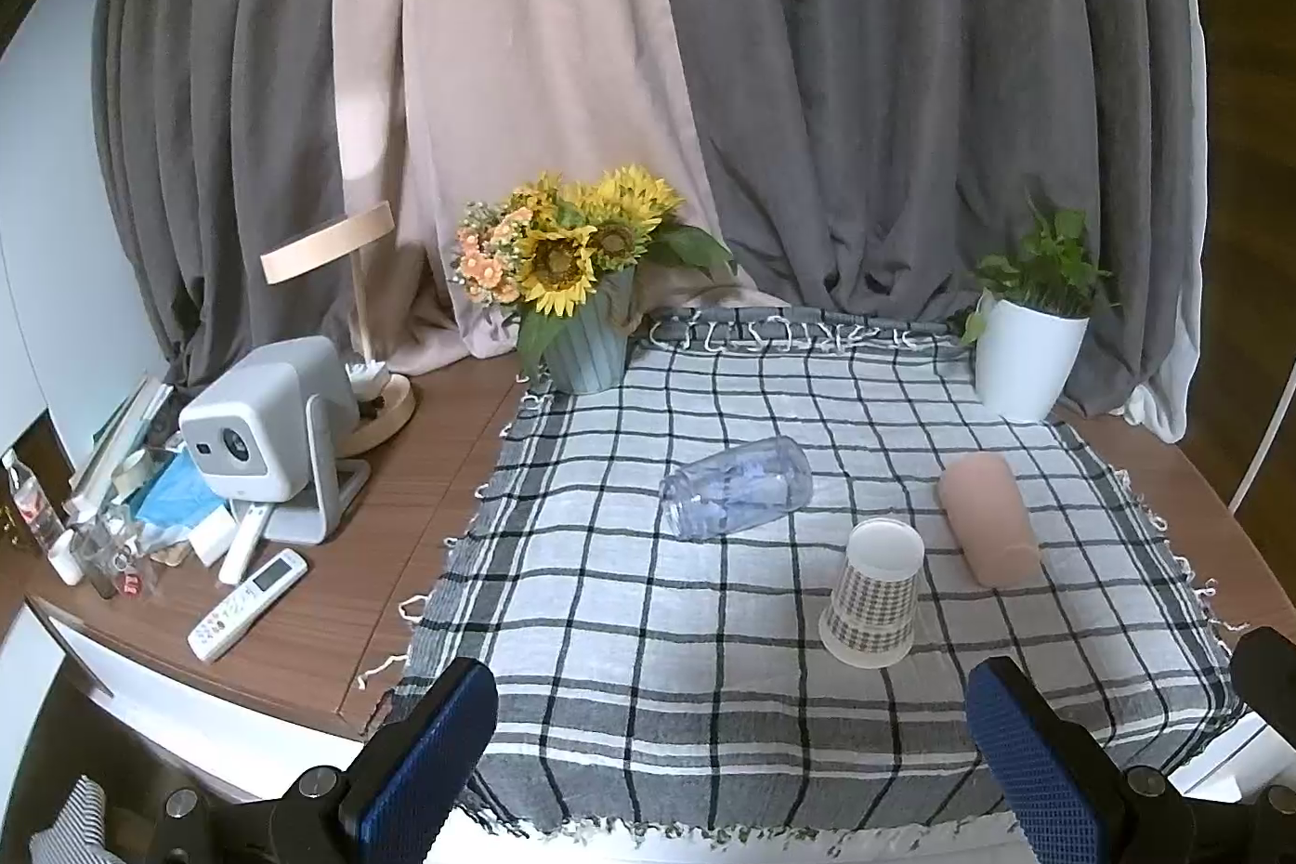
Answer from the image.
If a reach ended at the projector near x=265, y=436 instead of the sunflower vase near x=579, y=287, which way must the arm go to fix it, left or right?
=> right
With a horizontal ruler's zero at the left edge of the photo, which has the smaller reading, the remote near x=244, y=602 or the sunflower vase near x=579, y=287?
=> the remote
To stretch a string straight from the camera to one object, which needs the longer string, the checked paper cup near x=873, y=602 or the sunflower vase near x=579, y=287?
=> the sunflower vase
